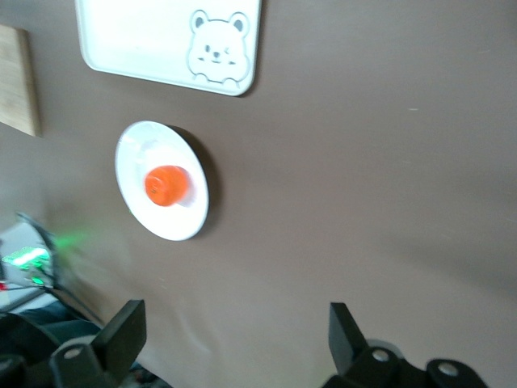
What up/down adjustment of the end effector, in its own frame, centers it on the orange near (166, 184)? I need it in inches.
up: 1.4 in
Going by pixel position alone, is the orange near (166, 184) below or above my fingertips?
above
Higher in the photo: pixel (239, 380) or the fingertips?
the fingertips
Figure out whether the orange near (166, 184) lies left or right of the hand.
left
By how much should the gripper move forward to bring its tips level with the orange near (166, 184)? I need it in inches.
14.9 in
